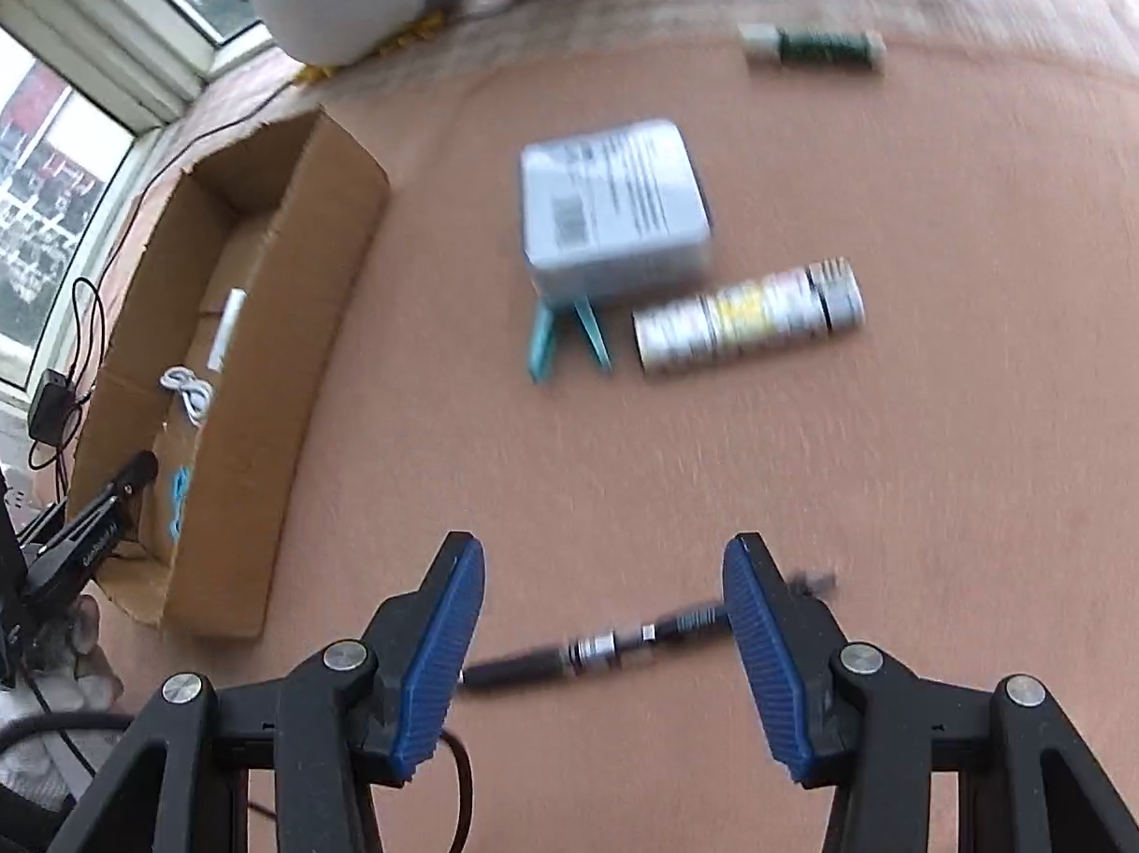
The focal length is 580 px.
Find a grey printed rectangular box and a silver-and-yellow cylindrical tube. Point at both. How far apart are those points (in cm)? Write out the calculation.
Grey printed rectangular box: at (612, 207), depth: about 20.4 cm
Silver-and-yellow cylindrical tube: at (747, 315), depth: about 19.6 cm
Gap across the image: about 6.2 cm
Depth gap = 20.4 - 19.6 = 0.8 cm
Straight-line distance = sqrt(gap across the image^2 + depth gap^2) = sqrt(6.2^2 + 0.8^2) = 6.3 cm
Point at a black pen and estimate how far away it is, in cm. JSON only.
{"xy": [598, 651], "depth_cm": 18.2}
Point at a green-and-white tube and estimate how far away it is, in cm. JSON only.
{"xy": [813, 49], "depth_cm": 22.6}
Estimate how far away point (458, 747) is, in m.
0.189
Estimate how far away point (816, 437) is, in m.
0.186
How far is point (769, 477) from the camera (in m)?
0.187
